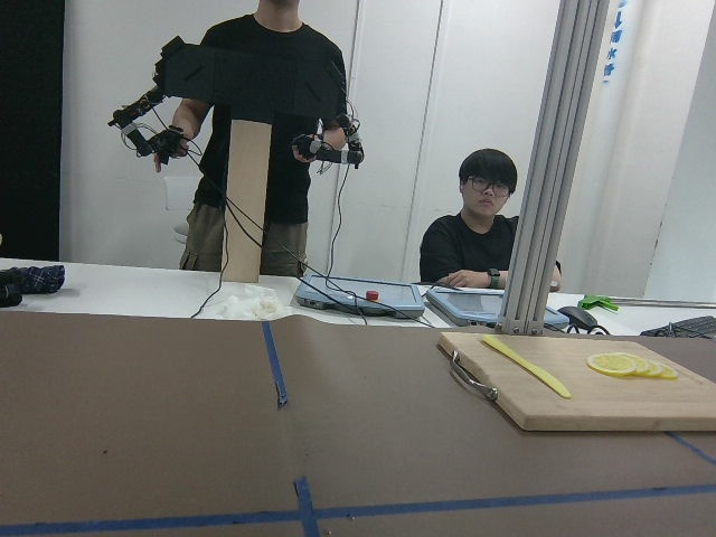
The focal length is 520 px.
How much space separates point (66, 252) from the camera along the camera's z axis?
2294 millimetres

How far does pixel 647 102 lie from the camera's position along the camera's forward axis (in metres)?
2.446

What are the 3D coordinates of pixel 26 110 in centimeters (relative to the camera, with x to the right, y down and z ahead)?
(-130.8, -63.5, 203.9)

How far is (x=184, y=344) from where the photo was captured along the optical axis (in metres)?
0.621

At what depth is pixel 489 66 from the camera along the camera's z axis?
8.769 ft

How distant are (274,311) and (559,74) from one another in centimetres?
65.8

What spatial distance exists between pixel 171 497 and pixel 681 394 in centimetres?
56.8

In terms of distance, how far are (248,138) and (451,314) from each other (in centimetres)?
63.2

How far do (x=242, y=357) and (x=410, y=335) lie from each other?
0.260 meters

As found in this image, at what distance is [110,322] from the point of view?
0.656 meters

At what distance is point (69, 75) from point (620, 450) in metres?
2.416

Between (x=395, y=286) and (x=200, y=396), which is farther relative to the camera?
(x=395, y=286)

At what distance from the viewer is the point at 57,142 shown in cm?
211.5

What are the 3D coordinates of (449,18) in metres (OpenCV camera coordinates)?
(0.447, -1.246, 2.559)

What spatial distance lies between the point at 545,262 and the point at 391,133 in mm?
1959

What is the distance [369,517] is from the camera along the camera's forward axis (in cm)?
36.2

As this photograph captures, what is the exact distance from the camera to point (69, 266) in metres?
1.249

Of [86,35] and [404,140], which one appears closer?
[86,35]

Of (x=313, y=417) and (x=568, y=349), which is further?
(x=568, y=349)

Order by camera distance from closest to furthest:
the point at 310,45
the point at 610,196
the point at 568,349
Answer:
the point at 568,349, the point at 310,45, the point at 610,196

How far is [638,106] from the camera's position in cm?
247.7

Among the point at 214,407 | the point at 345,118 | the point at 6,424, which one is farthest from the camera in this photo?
the point at 345,118

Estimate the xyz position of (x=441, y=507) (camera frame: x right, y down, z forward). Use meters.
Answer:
(0.061, 0.173, 0.382)
